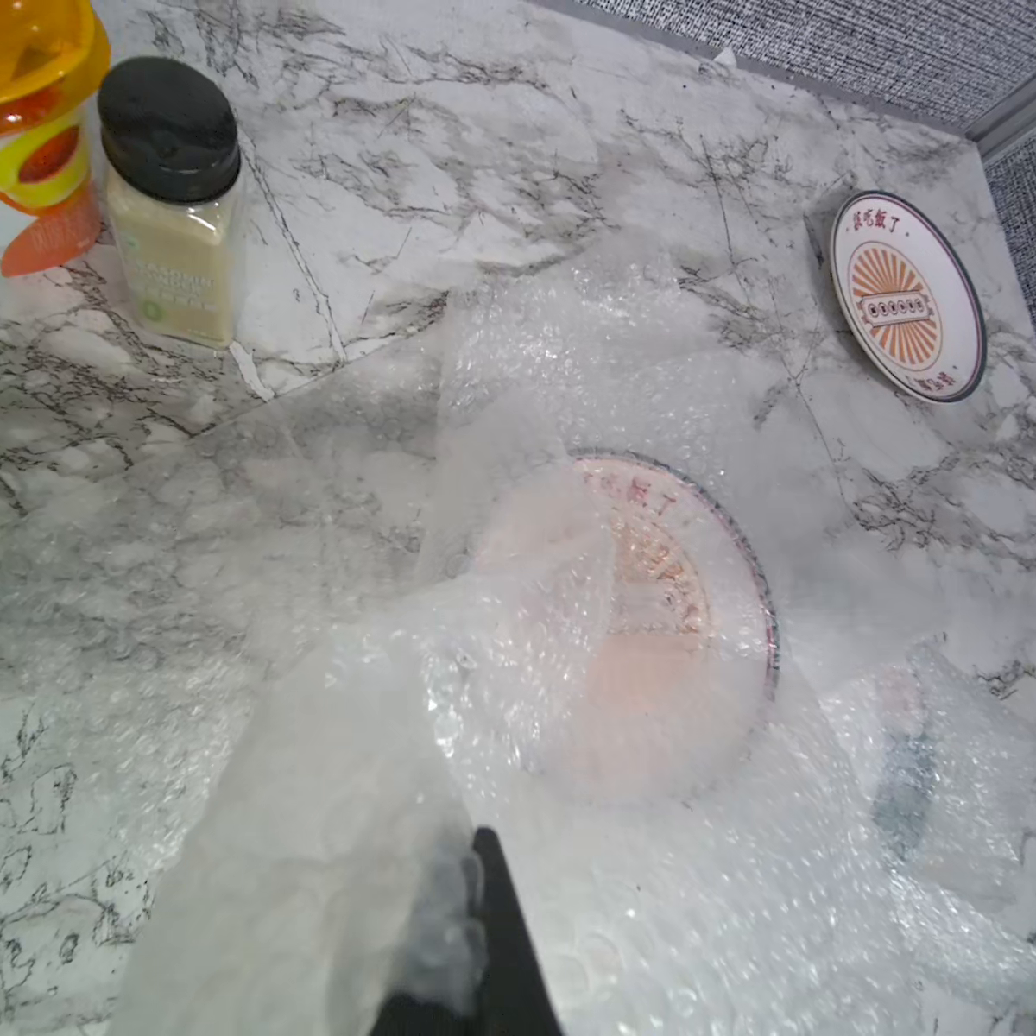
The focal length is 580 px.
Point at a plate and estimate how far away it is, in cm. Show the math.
Position in the image: (904, 289)
Opposite edges: (860, 195), (955, 401)
Apparent size = √((955 - 860)² + (401 - 195)²) = 227 px
Physical size ≈ 17.9 cm
Depth = focal length · physical size / apparent size = 580 · 17.9 / 227 = 45.7 cm
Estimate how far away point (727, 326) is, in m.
0.41
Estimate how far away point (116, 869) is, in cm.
22.7
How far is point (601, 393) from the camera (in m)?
0.36
